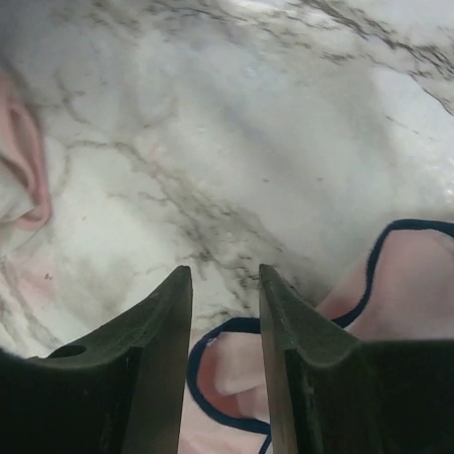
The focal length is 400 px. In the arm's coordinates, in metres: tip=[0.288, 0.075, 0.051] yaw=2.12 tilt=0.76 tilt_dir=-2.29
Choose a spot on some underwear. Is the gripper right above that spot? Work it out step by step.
Underwear: at (433, 280)
Spot straight below the gripper: (251, 250)
Error right in the picture ≈ 0.078 m
Error up in the picture ≈ -0.006 m
Picture right, in the arm's axes = (cos(yaw), sin(yaw)) = (cos(2.12), sin(2.12)) = (-0.522, 0.853)
Picture up, in the arm's axes = (-sin(yaw), cos(yaw)) = (-0.853, -0.522)
Move = error right · picture right + error up · picture up = 0.078 · (-0.522, 0.853) + (-0.006) · (-0.853, -0.522) = (-0.036, 0.070) m
New position = tip + move = (0.288, 0.075) + (-0.036, 0.070) = (0.252, 0.145) m
Distance to move = √((-0.036)² + 0.070²) = 0.079 m
Lined up (within 0.02 m)? 0.079 ≥ 0.02, so no
